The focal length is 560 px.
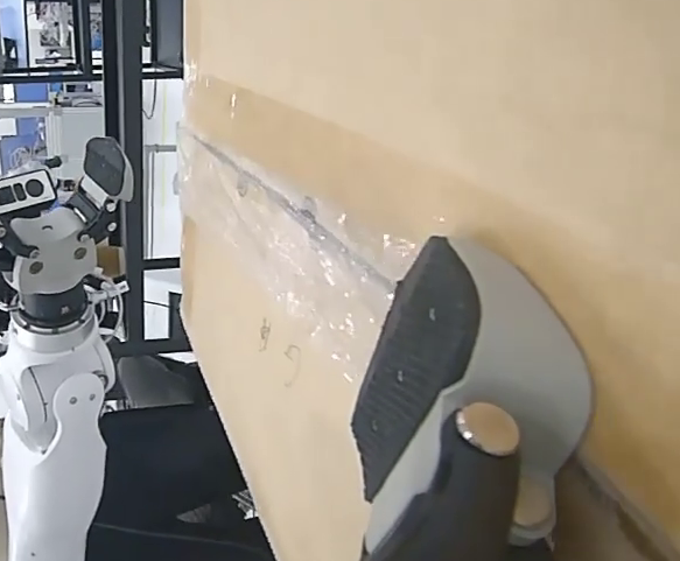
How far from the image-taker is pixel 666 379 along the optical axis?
92 mm

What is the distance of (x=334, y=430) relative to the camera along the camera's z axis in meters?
0.182

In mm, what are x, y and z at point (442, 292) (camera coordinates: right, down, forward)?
(16, 3, 96)

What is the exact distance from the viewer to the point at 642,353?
0.304ft

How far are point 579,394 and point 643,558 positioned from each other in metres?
0.026

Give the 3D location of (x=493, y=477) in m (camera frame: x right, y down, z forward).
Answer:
(0.017, 0.023, 0.074)

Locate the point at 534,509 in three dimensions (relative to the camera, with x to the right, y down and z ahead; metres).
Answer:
(0.025, 0.031, 0.087)

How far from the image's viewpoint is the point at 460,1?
0.376 ft

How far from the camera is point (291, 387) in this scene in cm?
21.0

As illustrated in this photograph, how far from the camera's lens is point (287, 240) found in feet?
0.632

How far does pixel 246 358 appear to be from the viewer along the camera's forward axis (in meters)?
0.256

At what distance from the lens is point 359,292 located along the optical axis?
0.157m

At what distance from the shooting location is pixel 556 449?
0.089m
